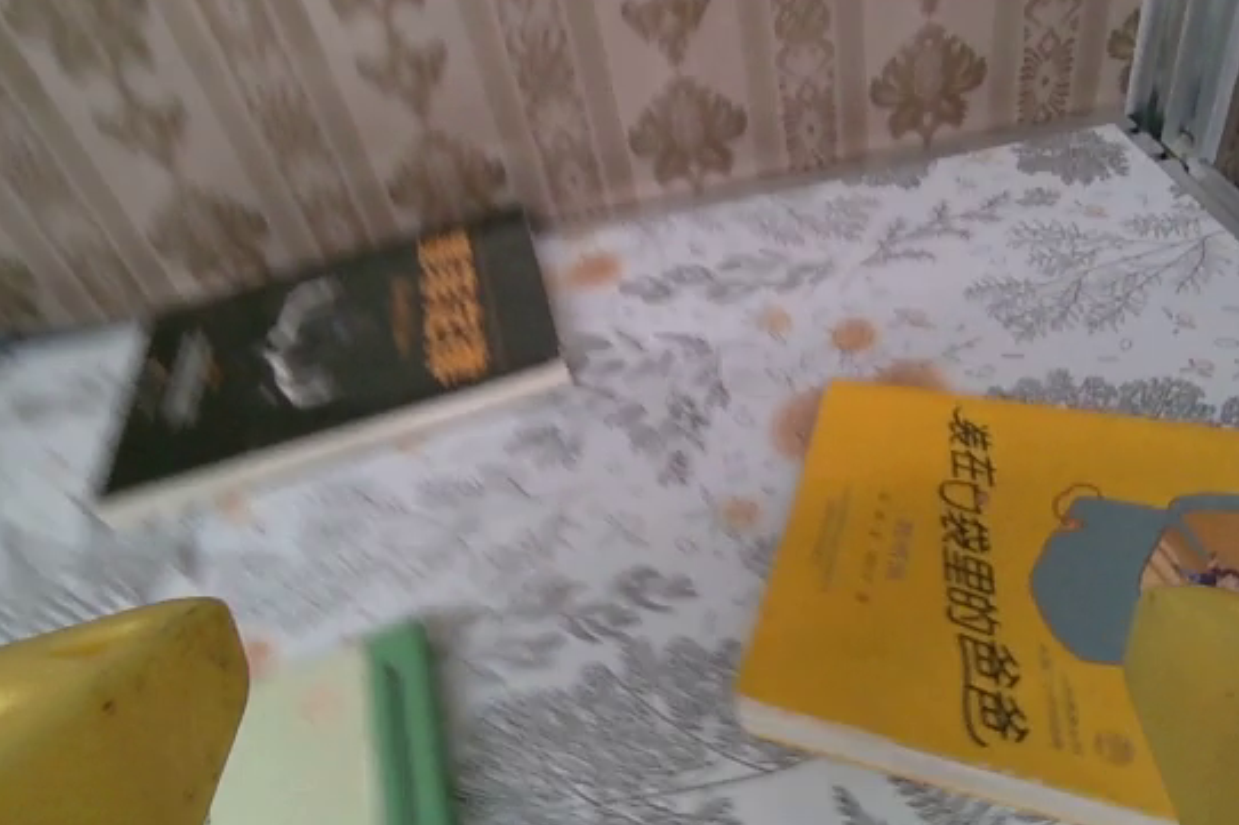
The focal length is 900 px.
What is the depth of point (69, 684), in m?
0.071
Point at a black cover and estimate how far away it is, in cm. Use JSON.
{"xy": [371, 334], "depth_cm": 43.2}
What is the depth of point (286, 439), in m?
0.387
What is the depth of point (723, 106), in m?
0.506
